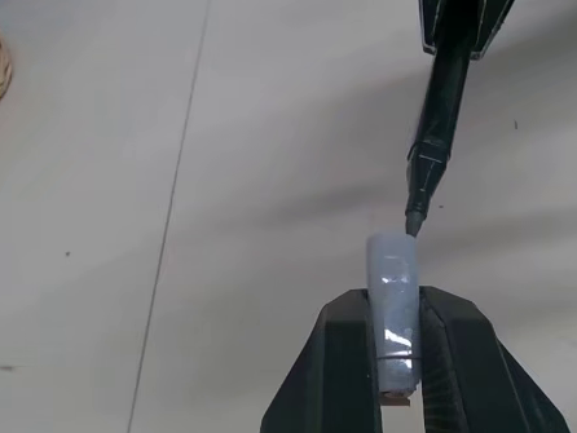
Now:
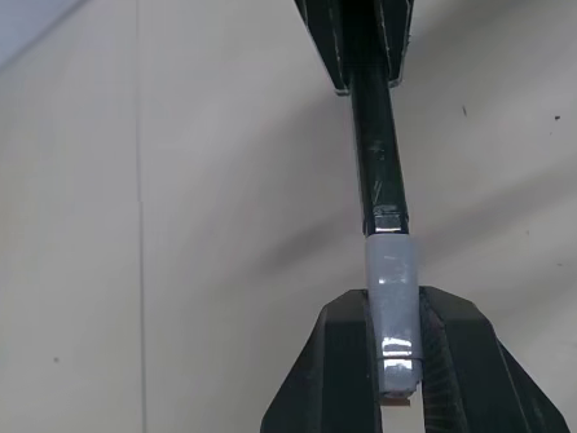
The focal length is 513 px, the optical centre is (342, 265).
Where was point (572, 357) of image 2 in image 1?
[564, 364]
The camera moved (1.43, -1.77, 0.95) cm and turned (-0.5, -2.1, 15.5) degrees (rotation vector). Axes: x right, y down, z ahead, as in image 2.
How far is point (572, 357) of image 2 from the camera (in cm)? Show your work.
Match in image 1: (564, 364)
Lens distortion: small
With the camera's turn undone = (564, 364) rotated by (0.5, 2.1, -15.5) degrees = (604, 295)
Shift in y = 295 − 357 = -62 px
Pixels from centre = 295 − 265 = 30 px
Depth = (focal length × move down − pixels from centre × move ahead) ÷ shift = (513 × (-1.77) − 30 × 0.95) ÷ (-62) = (-908.01 − 28.5) ÷ (-62) = -936.51 ÷ (-62) = 15.1 cm
